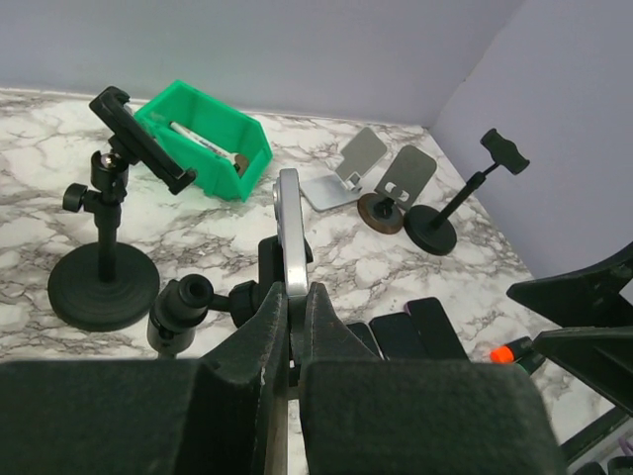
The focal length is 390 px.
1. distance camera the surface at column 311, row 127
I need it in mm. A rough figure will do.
796 mm.
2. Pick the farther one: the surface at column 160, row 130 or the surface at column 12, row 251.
The surface at column 160, row 130.
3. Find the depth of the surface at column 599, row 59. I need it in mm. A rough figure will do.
687 mm.
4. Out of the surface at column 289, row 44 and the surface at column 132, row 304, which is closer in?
The surface at column 132, row 304.
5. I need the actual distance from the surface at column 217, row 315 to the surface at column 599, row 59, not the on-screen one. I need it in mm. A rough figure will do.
783 mm.
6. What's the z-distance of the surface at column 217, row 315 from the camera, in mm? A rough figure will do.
475 mm.
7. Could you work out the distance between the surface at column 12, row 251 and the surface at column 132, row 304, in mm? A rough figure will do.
145 mm.
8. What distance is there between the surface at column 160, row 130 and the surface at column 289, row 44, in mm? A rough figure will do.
299 mm.
